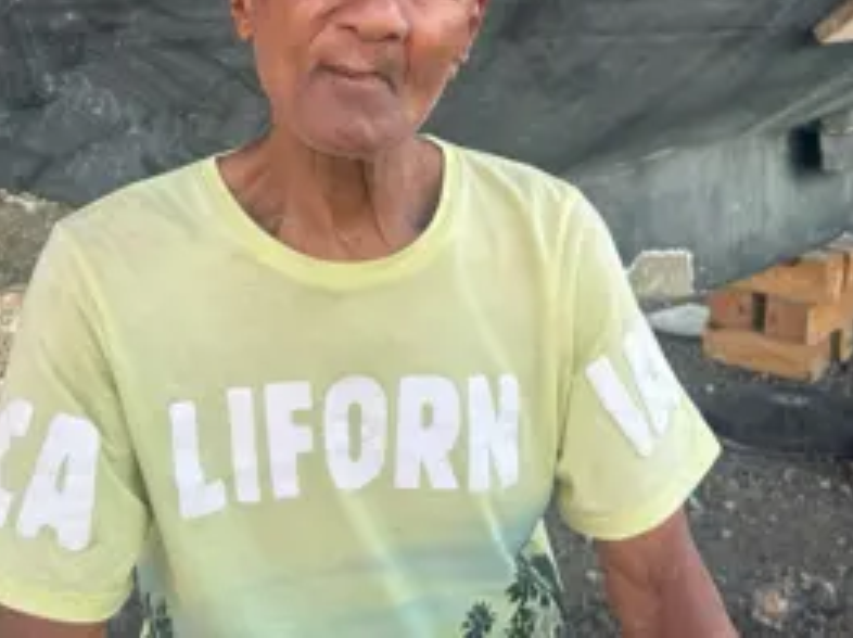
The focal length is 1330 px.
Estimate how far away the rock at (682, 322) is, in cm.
435.9
